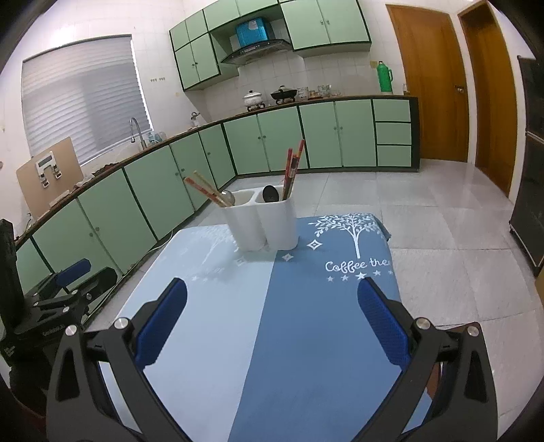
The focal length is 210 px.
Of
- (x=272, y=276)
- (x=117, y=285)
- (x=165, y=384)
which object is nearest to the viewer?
(x=165, y=384)

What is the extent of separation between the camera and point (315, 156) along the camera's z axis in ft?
6.851

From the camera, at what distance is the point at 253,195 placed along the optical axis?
423mm

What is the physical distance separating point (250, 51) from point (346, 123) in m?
1.306

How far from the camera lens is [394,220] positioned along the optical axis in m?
1.221

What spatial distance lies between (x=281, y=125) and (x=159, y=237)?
1609mm

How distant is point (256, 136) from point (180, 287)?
2.315 meters

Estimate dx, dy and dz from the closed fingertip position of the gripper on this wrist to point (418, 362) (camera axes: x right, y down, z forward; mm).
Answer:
(50, 13, -83)

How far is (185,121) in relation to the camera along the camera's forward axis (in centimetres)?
234.6

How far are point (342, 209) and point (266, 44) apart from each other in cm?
184.9

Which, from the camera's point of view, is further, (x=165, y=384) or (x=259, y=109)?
(x=259, y=109)

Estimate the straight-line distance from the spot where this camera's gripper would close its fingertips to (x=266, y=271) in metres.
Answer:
0.285

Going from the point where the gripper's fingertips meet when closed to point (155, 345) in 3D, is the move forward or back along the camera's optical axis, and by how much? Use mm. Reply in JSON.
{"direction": "back", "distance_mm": 58}

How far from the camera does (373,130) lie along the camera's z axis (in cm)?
168.3

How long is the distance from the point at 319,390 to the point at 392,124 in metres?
2.077

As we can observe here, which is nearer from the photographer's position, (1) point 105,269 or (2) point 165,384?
(1) point 105,269

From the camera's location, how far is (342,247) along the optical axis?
0.412 meters

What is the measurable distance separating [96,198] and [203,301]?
1.301 m

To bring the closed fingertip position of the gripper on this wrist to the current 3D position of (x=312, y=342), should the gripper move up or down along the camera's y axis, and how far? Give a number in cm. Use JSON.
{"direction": "down", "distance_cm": 13.7}

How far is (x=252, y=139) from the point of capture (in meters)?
2.226

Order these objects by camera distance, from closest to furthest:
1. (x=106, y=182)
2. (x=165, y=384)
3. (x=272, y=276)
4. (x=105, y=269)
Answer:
1. (x=105, y=269)
2. (x=165, y=384)
3. (x=272, y=276)
4. (x=106, y=182)

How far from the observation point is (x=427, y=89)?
152.6 cm

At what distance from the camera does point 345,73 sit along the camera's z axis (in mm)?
1850

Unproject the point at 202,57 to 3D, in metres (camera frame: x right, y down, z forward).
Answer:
(-0.861, -2.015, 1.852)

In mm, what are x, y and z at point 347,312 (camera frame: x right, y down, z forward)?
(116, 140, 288)

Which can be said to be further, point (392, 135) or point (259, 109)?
point (259, 109)

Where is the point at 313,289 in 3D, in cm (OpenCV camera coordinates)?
(7.1, 11.7, 34.4)
